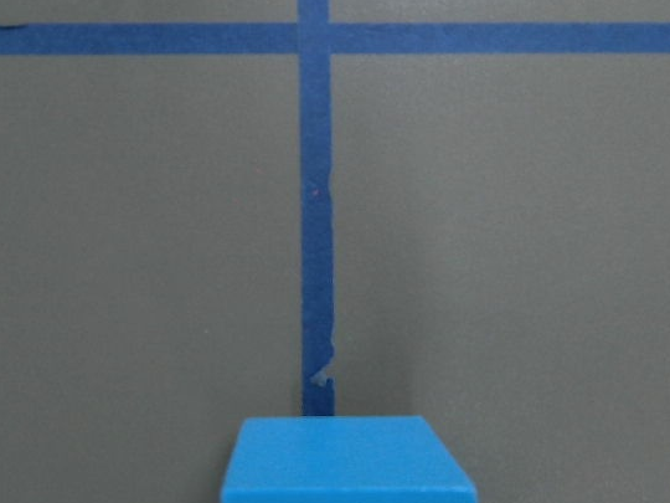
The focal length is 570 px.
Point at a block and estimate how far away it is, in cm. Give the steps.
Pixel: (302, 475)
Endpoints: (226, 473), (464, 473)
Apparent size = 464 - 226 = 238 px
Physical size: about 5.0 cm
Distance = focal length * physical size / apparent size = 570 * 5.0 / 238 = 12.0 cm
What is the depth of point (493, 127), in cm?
18.0
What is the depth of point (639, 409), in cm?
17.7
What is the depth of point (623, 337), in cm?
17.8
